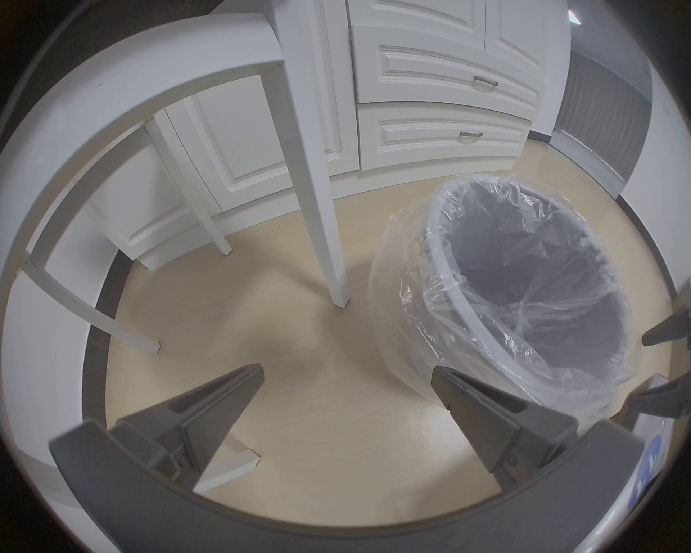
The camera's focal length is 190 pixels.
please estimate depth for the spot at pixel (221,340)
(Unit: cm) Digits only.
Answer:
33.7
Which is the closer of the two, the spot at pixel (200,380) or the spot at pixel (443,207)?
Answer:
spot at pixel (443,207)
depth from camera for the spot at pixel (303,108)
(Unit: cm) Digits only.
Answer:
9.8
